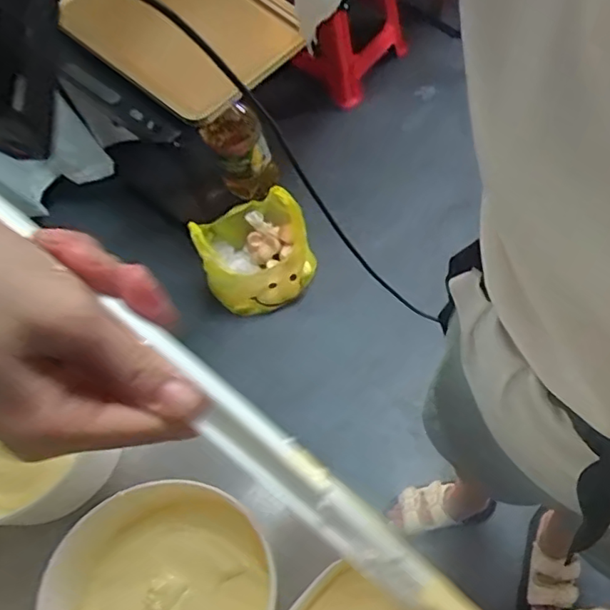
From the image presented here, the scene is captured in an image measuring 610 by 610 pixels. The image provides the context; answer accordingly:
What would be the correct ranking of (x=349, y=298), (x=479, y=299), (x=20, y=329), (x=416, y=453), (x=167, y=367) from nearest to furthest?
(x=20, y=329) < (x=167, y=367) < (x=479, y=299) < (x=416, y=453) < (x=349, y=298)

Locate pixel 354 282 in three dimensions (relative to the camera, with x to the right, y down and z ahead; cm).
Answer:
(13.0, -4.9, 141.5)

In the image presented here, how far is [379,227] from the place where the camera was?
143.2cm

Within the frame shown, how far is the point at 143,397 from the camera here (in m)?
0.225

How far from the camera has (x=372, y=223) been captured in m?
1.425

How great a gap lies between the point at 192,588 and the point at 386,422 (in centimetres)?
89.8

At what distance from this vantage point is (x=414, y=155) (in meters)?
1.499

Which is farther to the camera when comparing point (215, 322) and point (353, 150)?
point (353, 150)

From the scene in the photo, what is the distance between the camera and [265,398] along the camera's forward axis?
1250 mm

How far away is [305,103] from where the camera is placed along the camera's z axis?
1321 millimetres

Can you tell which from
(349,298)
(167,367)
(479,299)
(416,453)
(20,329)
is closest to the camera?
(20,329)

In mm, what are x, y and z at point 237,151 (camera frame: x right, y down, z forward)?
(-117, -295, 1269)

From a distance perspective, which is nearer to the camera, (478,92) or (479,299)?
(478,92)

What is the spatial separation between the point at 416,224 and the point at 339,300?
29.5 centimetres

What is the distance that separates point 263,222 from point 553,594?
1010 mm

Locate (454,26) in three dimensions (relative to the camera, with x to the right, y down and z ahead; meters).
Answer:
(0.419, -0.739, 1.626)

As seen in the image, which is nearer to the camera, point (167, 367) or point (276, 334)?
point (167, 367)

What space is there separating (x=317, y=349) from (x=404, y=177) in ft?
1.647

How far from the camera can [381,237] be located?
1427 mm

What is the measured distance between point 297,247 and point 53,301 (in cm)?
112.0

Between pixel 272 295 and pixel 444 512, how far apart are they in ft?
1.983

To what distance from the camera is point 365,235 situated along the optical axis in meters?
1.413

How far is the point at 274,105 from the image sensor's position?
3.980ft
